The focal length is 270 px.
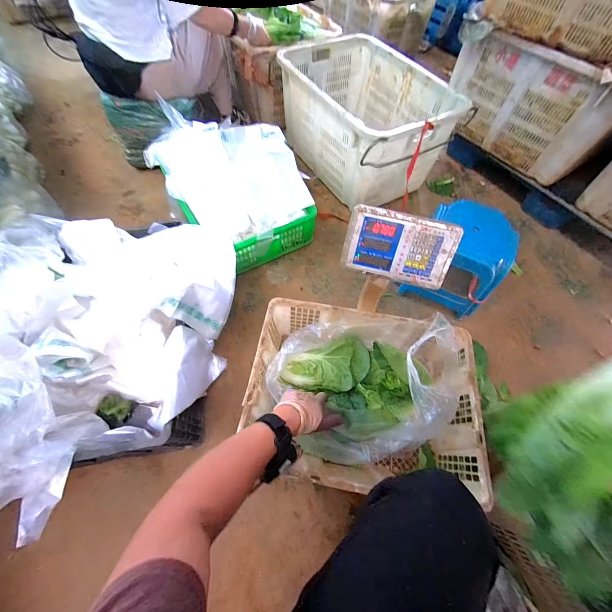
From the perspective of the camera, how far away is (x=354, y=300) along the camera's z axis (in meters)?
0.95

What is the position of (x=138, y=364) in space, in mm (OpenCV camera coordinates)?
(-395, 139, 639)

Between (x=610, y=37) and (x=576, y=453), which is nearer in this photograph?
(x=576, y=453)

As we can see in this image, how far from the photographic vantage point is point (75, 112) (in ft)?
4.52

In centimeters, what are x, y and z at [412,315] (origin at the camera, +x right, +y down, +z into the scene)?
(36.8, 3.5, 93.9)

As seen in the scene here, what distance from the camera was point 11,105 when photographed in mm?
1314

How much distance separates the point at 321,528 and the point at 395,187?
1.17m

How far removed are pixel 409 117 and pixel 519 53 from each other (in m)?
0.38

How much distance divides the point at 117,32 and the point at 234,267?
2.932 feet

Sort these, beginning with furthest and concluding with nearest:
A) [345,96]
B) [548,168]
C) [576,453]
[345,96] > [548,168] > [576,453]

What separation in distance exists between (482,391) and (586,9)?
112.2cm

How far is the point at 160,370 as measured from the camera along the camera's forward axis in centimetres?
61.9

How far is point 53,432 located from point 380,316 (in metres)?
0.70

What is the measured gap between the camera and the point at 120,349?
64.0 cm

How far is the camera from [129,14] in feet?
2.85

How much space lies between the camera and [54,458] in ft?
1.60

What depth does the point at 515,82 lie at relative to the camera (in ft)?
3.12

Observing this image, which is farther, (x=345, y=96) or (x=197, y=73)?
(x=345, y=96)

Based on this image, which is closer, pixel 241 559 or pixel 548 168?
pixel 241 559

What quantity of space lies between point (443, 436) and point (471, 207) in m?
0.65

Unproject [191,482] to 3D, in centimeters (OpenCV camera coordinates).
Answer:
(-13.3, 20.4, 31.3)

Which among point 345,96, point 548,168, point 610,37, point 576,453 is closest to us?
point 576,453

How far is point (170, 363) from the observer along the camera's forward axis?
613 mm
